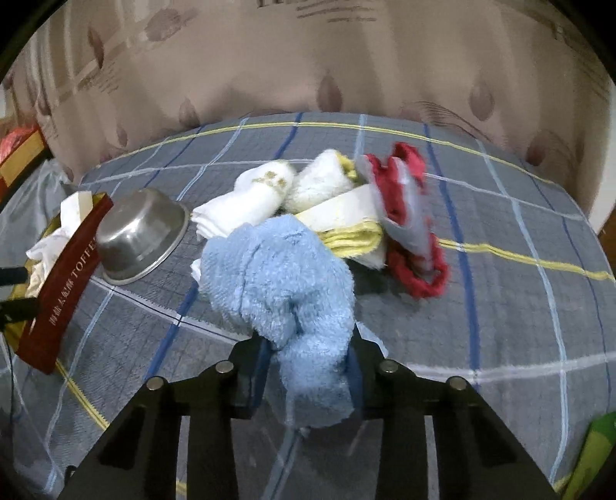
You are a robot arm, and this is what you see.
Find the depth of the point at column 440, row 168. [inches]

10 in

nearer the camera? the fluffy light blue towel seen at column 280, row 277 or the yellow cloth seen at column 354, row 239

the fluffy light blue towel

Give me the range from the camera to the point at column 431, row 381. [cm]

7 cm

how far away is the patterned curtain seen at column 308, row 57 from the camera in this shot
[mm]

273 mm

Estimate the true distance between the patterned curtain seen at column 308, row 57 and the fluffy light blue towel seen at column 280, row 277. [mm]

373 mm

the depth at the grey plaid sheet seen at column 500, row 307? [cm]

13 cm

